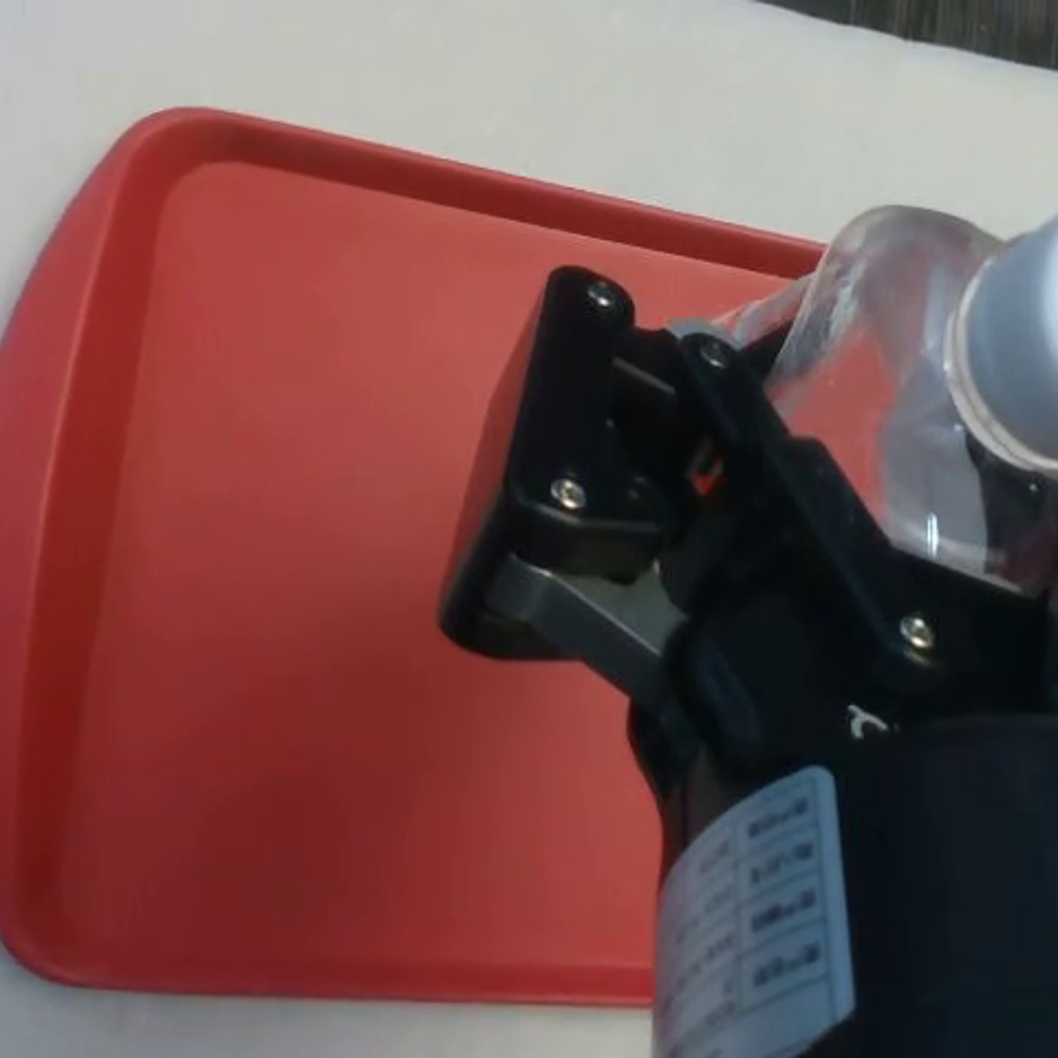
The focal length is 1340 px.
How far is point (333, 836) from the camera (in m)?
0.412
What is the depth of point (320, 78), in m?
0.436
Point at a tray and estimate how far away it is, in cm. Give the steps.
Position in the image: (263, 787)
Endpoints: (250, 991), (437, 161)
Size in pixels = sqrt((437 - 250)^2 + (991 - 161)^2) = 851 px
Real size: about 26.3 cm
Distance = focal length * real size / size in pixels = 1340 * 26.3 / 851 = 41.4 cm
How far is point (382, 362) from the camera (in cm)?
43.2
